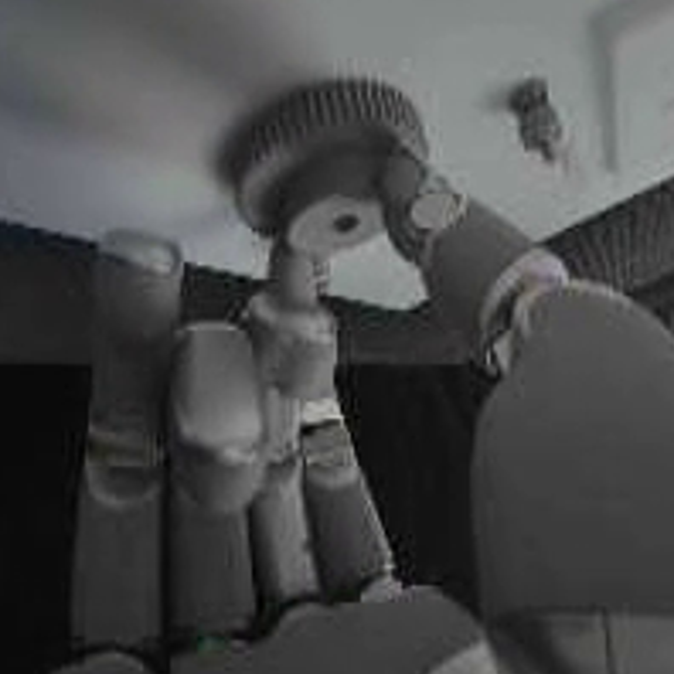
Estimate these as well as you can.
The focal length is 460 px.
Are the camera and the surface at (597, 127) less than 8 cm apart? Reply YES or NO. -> NO.
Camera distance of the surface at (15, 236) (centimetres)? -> 13.4
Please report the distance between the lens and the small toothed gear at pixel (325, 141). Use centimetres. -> 12.1
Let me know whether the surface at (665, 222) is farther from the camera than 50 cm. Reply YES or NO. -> NO.
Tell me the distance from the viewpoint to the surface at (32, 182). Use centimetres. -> 11.2
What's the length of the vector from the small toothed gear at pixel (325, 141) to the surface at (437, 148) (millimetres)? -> 50
